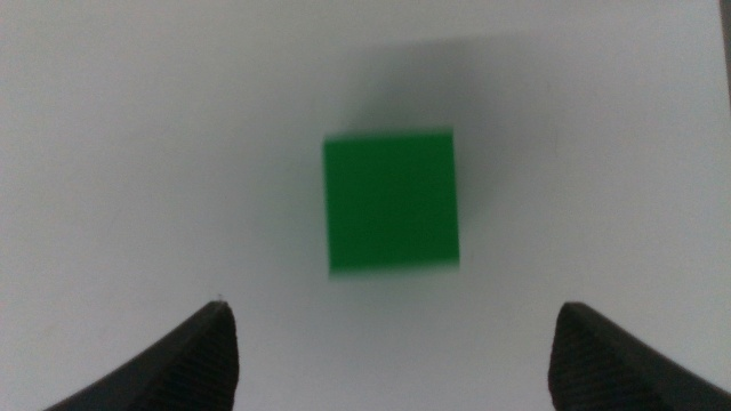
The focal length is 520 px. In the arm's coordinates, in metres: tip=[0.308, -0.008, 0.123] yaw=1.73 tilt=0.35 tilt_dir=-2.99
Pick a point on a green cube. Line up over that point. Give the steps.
Green cube: at (390, 169)
Where the gripper would land: (378, 269)
Gap right in the image: about 0.001 m
Gap up in the image: about 0.044 m
Image right, in the arm's axes = (cos(yaw), sin(yaw)) = (cos(1.73), sin(1.73)) = (-0.159, 0.987)
Image up, in the arm's axes = (-sin(yaw), cos(yaw)) = (-0.987, -0.159)
Move = gap right * image right + gap up * image up = 0.001 * (-0.159, 0.987) + 0.044 * (-0.987, -0.159) = (-0.044, -0.006) m
New position = tip + move = (0.308, -0.008) + (-0.044, -0.006) = (0.264, -0.014) m
Length of the move = sqrt((-0.044)^2 + (-0.006)^2) = 0.044 m
Lined up already (within 0.02 m)? 0.044 >= 0.02, so no
